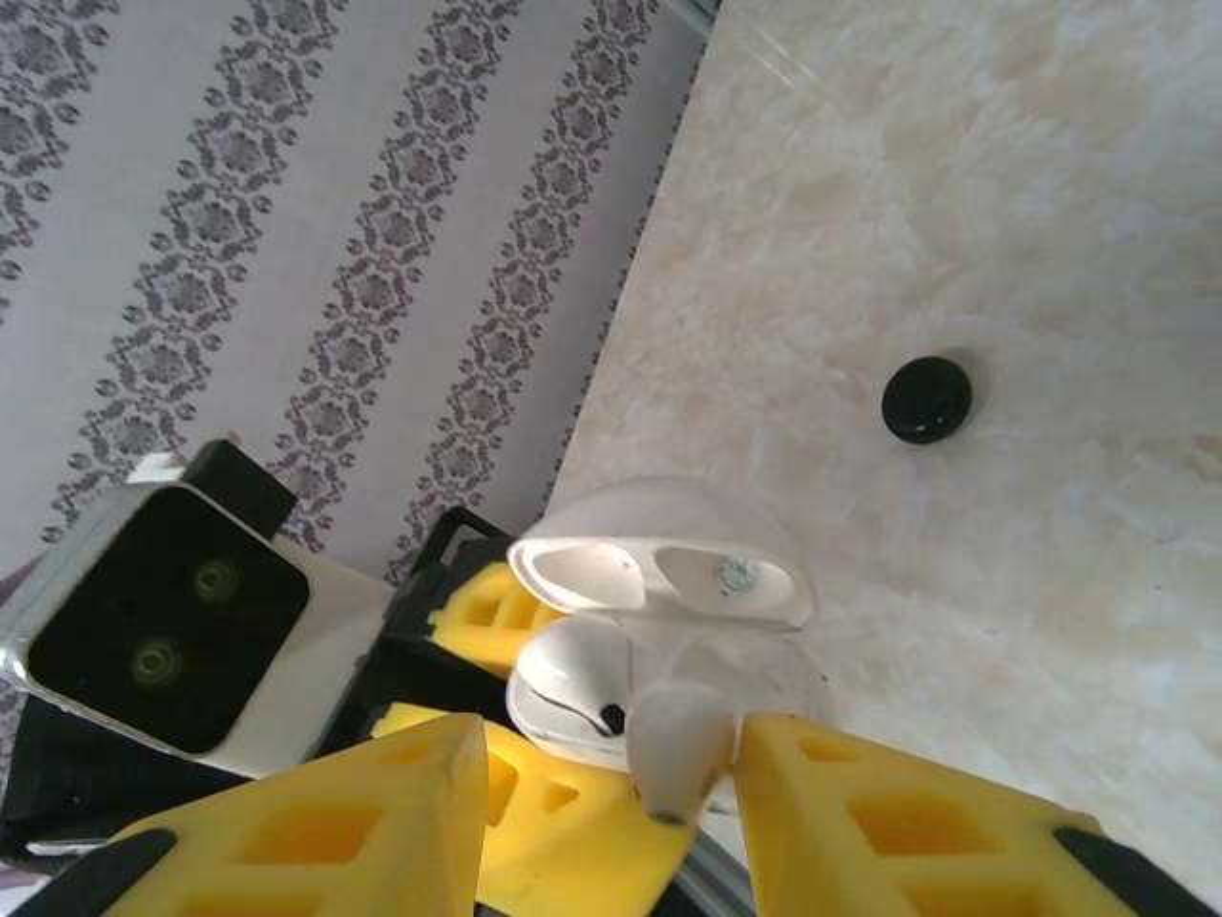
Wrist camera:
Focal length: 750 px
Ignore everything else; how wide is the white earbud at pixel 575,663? 16 millimetres
